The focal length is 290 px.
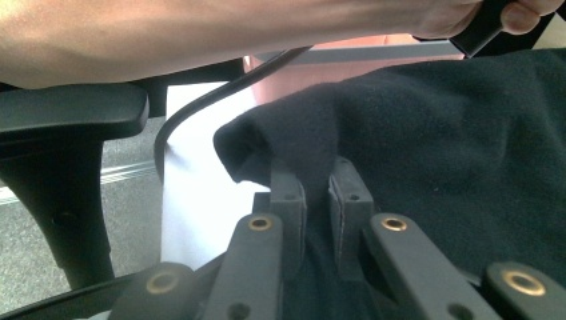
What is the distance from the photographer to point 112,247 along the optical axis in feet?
3.201

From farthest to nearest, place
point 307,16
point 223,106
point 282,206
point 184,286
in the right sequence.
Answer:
point 223,106 → point 307,16 → point 282,206 → point 184,286

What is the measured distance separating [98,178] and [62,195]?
0.134 ft

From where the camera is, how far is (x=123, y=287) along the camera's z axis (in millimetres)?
378

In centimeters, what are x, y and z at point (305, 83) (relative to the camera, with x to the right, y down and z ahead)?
(2.4, -7.9, 30.2)

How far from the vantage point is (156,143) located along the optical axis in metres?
0.307

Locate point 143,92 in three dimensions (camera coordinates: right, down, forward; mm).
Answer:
(-149, -71, 309)

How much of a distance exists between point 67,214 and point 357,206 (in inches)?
14.76

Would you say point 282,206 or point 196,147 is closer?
point 282,206

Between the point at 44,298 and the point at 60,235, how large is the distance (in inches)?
29.19

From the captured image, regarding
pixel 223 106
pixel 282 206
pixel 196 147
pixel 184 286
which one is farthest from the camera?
pixel 223 106

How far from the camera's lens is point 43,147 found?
0.255 m

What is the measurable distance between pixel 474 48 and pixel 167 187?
26.6 cm

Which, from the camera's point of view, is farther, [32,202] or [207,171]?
[32,202]

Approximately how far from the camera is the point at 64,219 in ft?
1.102

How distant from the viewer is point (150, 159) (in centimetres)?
131.7

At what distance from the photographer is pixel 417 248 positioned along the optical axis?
6.2 cm

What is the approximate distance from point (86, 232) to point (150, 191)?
867 millimetres

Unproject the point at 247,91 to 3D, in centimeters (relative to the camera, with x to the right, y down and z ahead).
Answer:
(-4.7, -9.2, 39.2)

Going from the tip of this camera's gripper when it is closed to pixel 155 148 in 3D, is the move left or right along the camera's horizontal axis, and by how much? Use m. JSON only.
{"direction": "left", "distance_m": 0.139}

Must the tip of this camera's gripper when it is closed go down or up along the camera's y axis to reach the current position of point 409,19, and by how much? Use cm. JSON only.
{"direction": "up", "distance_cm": 9.5}

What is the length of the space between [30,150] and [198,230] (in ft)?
0.560

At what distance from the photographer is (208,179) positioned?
270 millimetres

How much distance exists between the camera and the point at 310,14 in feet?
0.561

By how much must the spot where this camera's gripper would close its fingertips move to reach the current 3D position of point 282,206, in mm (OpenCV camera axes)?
(-9, 6, -33)

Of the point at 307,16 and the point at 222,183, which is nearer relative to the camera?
the point at 307,16

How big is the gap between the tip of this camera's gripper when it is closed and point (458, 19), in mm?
157
